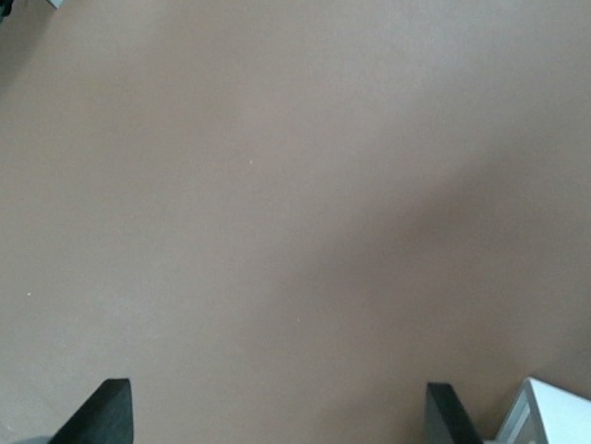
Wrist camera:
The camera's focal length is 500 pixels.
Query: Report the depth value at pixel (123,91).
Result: Looking through the camera, pixel (123,91) is about 49.2 centimetres away.
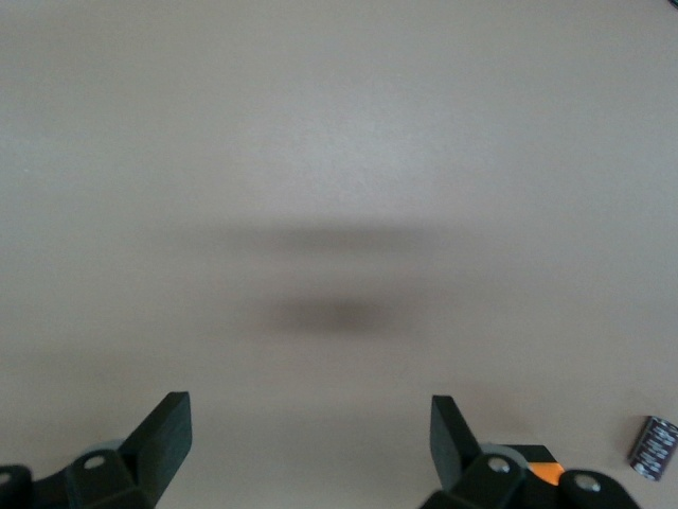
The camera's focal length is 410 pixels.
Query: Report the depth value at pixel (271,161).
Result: Looking through the camera, pixel (271,161) is about 42.3 centimetres away.
